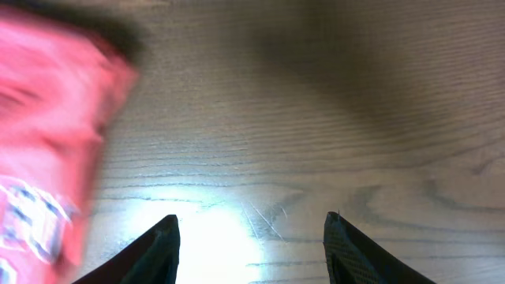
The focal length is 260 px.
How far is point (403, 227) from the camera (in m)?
0.254
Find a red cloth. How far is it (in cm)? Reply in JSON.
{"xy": [67, 78], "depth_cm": 21.1}
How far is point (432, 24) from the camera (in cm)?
24.2
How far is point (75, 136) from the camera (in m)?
0.220
